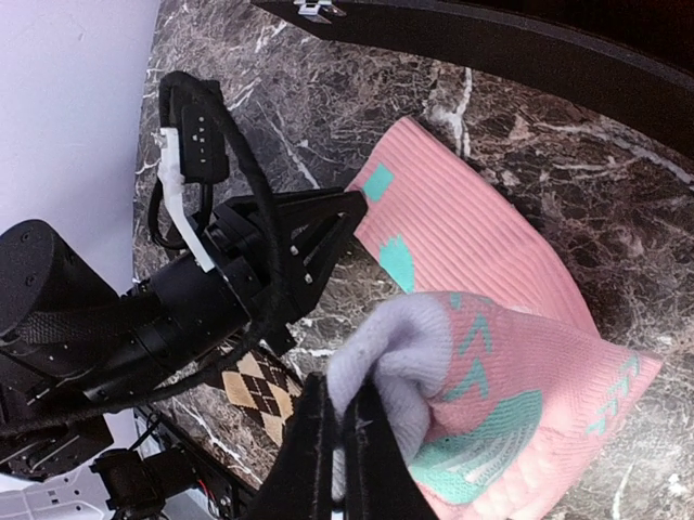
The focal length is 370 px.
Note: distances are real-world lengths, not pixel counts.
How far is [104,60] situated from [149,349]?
0.525 meters

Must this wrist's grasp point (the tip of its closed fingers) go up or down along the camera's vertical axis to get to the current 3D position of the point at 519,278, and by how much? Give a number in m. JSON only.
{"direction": "up", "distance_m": 0.021}

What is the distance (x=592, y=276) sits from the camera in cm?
16.4

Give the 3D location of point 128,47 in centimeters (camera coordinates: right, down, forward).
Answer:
(-33.6, -34.6, 46.9)

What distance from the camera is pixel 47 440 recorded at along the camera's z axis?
0.464 ft

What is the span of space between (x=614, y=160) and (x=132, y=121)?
0.607 meters

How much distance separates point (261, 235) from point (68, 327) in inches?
3.89

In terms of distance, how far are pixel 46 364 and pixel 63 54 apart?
1.743 feet

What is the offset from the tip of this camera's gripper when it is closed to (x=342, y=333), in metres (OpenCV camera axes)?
(0.003, 0.023, 0.188)

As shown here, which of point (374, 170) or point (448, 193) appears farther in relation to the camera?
point (374, 170)

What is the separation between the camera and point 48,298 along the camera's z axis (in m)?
0.109

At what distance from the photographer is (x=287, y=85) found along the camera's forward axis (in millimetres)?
288

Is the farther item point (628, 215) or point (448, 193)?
point (448, 193)

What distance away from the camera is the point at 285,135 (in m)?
0.292

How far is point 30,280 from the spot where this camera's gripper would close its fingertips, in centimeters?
12.0

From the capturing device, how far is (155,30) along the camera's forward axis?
457mm

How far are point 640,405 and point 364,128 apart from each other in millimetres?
246

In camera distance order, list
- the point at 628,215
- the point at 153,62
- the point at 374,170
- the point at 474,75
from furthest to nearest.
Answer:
the point at 153,62, the point at 374,170, the point at 474,75, the point at 628,215

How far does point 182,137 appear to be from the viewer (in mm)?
159

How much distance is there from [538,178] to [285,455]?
7.46 inches

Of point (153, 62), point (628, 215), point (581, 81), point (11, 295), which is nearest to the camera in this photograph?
point (11, 295)

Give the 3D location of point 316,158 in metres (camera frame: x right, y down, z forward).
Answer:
(-0.015, -0.077, 0.274)

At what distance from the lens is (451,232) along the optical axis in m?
0.204

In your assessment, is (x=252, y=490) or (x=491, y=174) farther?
(x=252, y=490)

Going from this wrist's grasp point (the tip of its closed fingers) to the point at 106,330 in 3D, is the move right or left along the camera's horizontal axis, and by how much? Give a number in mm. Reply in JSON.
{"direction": "left", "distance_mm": 101}

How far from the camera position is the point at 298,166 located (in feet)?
0.935

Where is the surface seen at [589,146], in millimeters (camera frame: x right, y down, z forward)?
(134, -61, 159)
